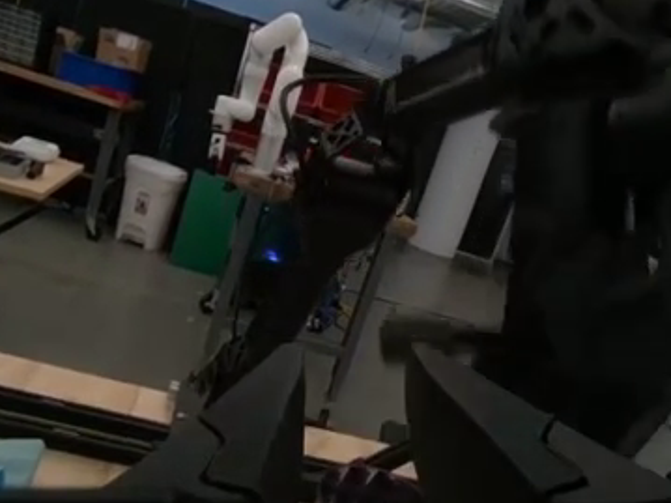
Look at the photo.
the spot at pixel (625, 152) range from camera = 1 foot.
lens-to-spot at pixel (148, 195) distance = 14 feet.
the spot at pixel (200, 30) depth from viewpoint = 15 feet.
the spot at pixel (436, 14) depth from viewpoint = 17 feet.
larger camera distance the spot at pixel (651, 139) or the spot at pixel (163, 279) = The spot at pixel (163, 279).
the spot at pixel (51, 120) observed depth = 14 feet.
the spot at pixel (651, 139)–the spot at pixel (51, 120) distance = 15 feet.
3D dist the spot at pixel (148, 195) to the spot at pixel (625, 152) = 14 feet.
